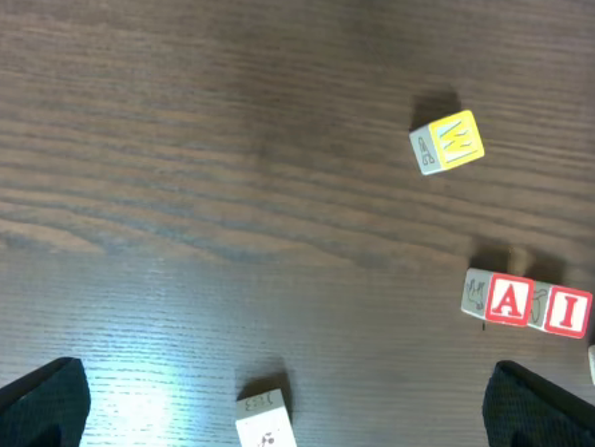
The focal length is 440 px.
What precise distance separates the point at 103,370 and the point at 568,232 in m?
0.33

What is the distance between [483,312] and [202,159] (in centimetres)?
20.1

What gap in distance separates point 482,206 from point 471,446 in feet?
0.55

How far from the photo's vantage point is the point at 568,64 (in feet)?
1.02

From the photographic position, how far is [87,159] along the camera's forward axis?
0.870 ft

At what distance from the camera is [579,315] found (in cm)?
27.9

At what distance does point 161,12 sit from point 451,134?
19.6cm

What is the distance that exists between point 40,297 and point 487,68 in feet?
1.08

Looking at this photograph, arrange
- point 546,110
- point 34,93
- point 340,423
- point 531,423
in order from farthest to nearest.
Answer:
point 546,110 → point 340,423 → point 34,93 → point 531,423

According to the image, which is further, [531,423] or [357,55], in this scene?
[357,55]

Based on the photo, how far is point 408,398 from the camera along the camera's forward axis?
11.63 inches

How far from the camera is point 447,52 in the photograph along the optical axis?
29.8cm

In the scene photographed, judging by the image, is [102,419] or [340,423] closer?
[102,419]

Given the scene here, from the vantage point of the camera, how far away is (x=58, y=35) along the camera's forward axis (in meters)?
0.26

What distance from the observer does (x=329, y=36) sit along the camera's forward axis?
287mm

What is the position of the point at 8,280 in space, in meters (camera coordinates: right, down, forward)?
(-0.178, 0.035, 0.258)

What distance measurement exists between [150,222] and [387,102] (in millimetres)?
173

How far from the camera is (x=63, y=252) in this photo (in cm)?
26.3

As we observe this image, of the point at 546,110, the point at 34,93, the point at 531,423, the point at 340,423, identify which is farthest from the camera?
the point at 546,110

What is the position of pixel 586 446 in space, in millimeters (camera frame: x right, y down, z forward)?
(43, 34, 66)

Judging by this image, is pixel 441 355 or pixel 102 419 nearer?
pixel 102 419

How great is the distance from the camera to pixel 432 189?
29.7 centimetres

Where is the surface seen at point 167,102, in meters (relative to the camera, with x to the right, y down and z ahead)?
(-0.082, -0.076, 0.272)
